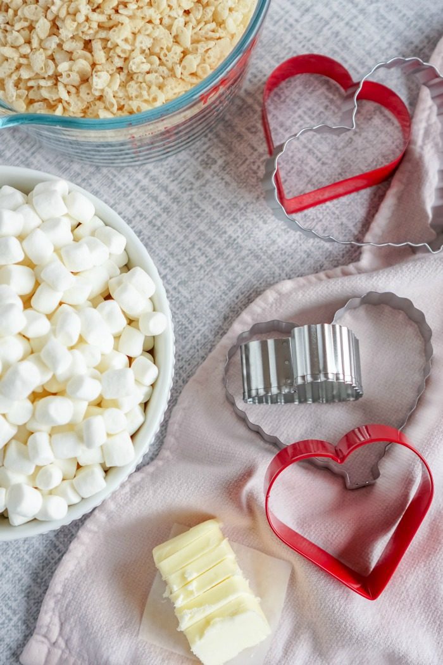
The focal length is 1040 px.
viewer distance to the scalloped heart cookie cutter seen at [376, 451]:
18.5in
range to the red heart cookie cutter seen at [397, 536]:
17.9in
proximity winner the point at [354, 267] vs the point at [2, 352]:
the point at [2, 352]
